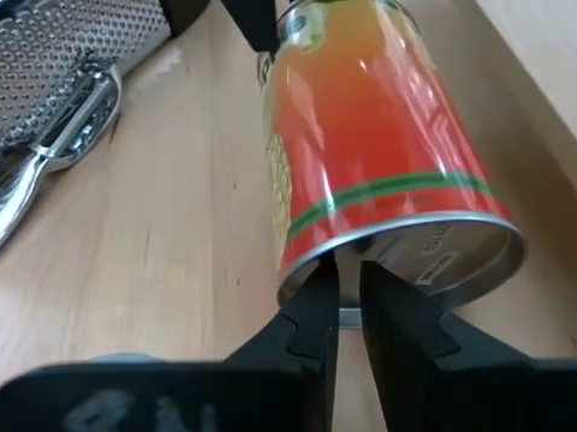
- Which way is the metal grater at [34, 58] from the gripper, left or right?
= left
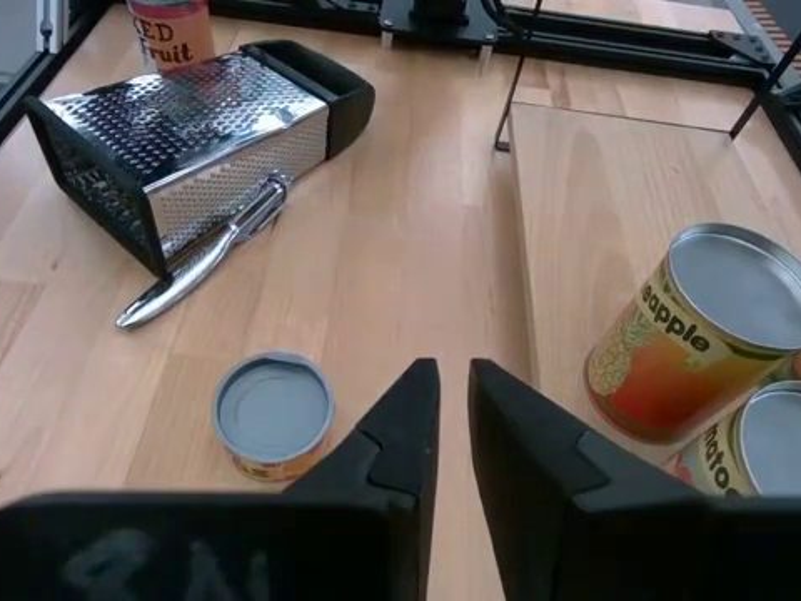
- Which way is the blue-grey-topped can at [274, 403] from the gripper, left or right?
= left
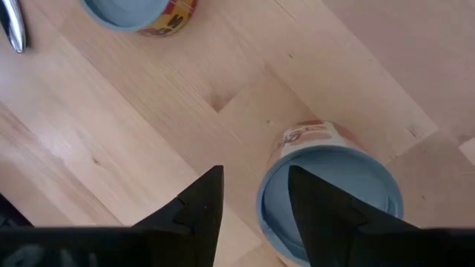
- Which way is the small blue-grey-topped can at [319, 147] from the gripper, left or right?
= right
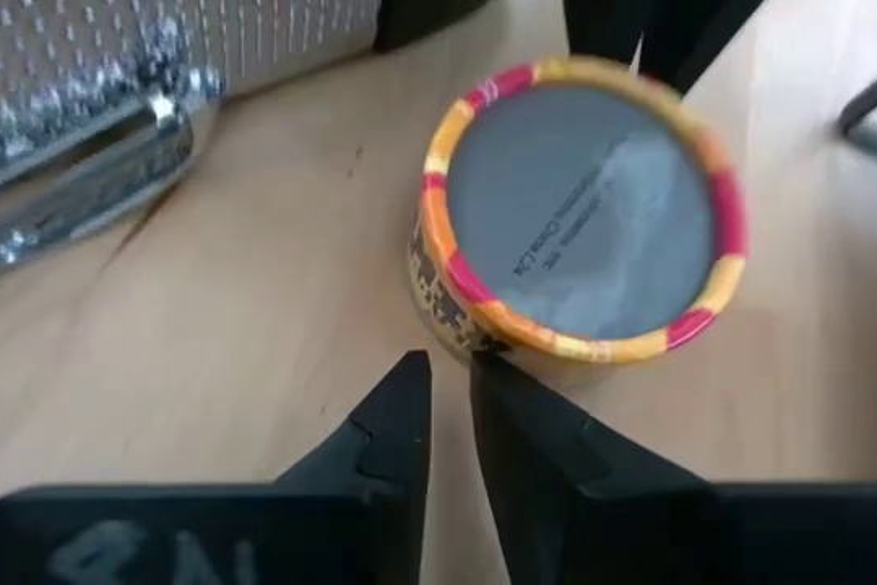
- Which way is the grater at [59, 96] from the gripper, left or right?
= left
